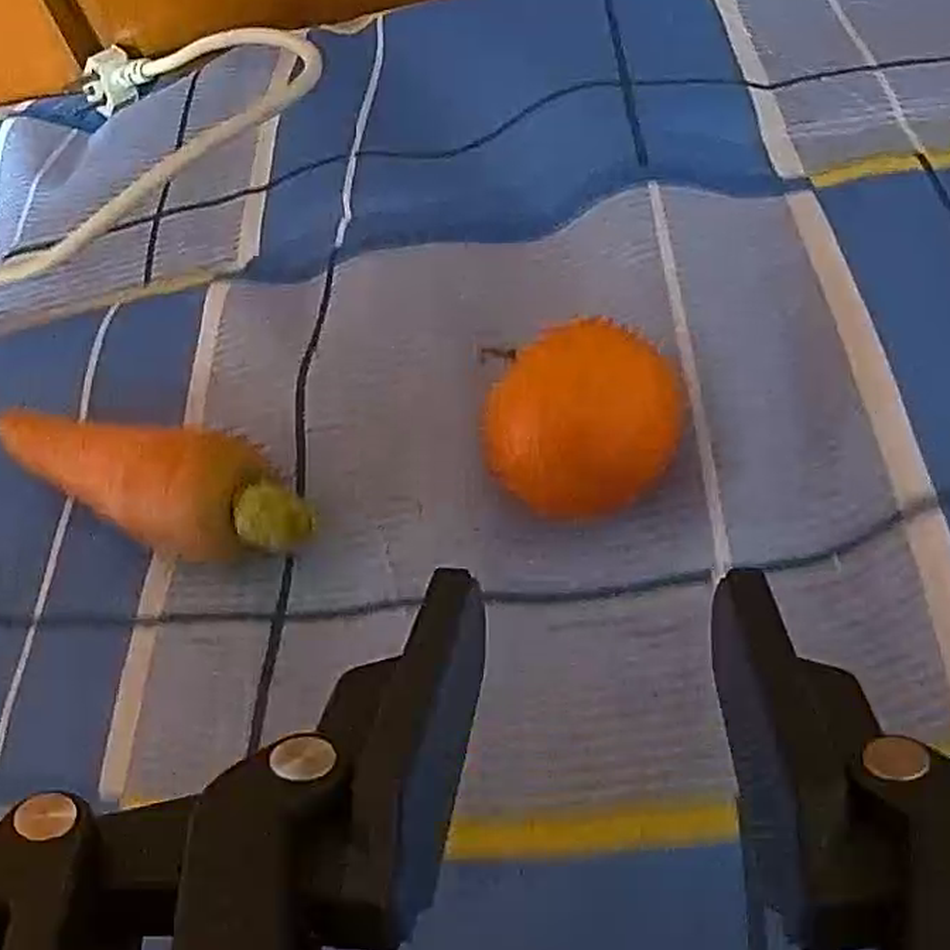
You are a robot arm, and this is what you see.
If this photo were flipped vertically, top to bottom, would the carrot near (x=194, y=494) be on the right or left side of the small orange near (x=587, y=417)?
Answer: left
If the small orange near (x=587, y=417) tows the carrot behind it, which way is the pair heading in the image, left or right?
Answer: right
